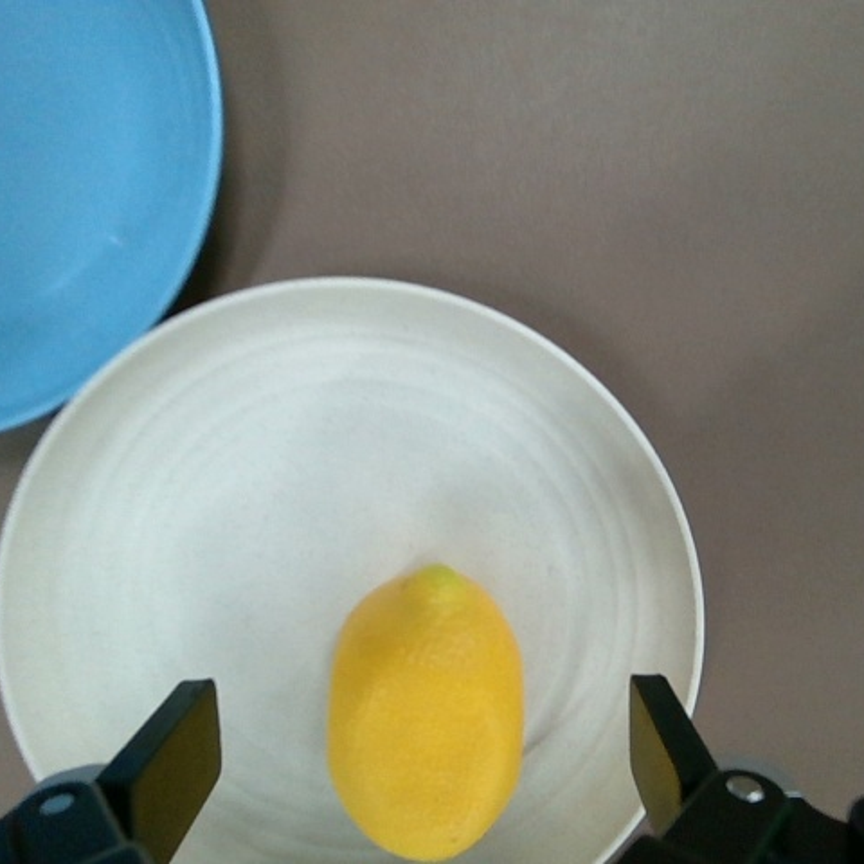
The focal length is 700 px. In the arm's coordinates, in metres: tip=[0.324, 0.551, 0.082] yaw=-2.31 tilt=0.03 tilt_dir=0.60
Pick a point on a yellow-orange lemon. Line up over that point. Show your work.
Yellow-orange lemon: at (425, 713)
Spot straight below the gripper: (435, 629)
Offset right in the image ≈ -0.002 m
Offset up in the image ≈ -0.021 m
Image right, in the arm's axes = (cos(yaw), sin(yaw)) = (cos(-2.31), sin(-2.31)) = (-0.674, -0.739)
Image up, in the arm's axes = (-sin(yaw), cos(yaw)) = (0.739, -0.674)
Move = offset right × image right + offset up × image up = -0.002 × (-0.674, -0.739) + (-0.021) × (0.739, -0.674) = (-0.014, 0.016) m
Target = tip + move = (0.324, 0.551) + (-0.014, 0.016) = (0.310, 0.567) m
Distance to move = √((-0.014)² + 0.016²) = 0.021 m
Lined up already (within 0.02 m)? 0.021 ≥ 0.02, so no
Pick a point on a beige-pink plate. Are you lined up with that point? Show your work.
Beige-pink plate: at (251, 488)
Spot straight below the gripper: (435, 629)
Offset right in the image ≈ -0.064 m
Offset up in the image ≈ 0.034 m
Image right, in the arm's axes = (cos(yaw), sin(yaw)) = (cos(-2.31), sin(-2.31)) = (-0.674, -0.739)
Image up, in the arm's axes = (-sin(yaw), cos(yaw)) = (0.739, -0.674)
Move = offset right × image right + offset up × image up = -0.064 × (-0.674, -0.739) + 0.034 × (0.739, -0.674) = (0.068, 0.024) m
Target = tip + move = (0.324, 0.551) + (0.068, 0.024) = (0.392, 0.575) m
Distance to move = √(0.068² + 0.024²) = 0.072 m
Lined up (within 0.02 m)? 0.072 ≥ 0.02, so no
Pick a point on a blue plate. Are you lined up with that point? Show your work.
Blue plate: at (33, 197)
Spot straight below the gripper: (435, 629)
Offset right in the image ≈ -0.132 m
Offset up in the image ≈ 0.131 m
Image right, in the arm's axes = (cos(yaw), sin(yaw)) = (cos(-2.31), sin(-2.31)) = (-0.674, -0.739)
Image up, in the arm's axes = (-sin(yaw), cos(yaw)) = (0.739, -0.674)
Move = offset right × image right + offset up × image up = -0.132 × (-0.674, -0.739) + 0.131 × (0.739, -0.674) = (0.186, 0.009) m
Target = tip + move = (0.324, 0.551) + (0.186, 0.009) = (0.510, 0.560) m
Distance to move = √(0.186² + 0.009²) = 0.186 m
Lined up (within 0.02 m)? 0.186 ≥ 0.02, so no
